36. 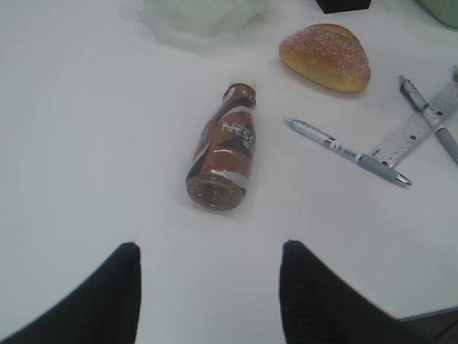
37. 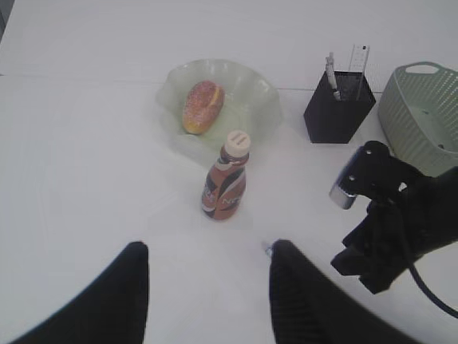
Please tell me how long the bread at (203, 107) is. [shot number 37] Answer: 9.8 centimetres.
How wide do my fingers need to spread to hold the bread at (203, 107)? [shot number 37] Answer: 5.8 centimetres.
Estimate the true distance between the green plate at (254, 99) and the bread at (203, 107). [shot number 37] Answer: 12.2 centimetres.
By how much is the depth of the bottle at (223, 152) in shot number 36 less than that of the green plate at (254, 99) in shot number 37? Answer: 36.5 centimetres.
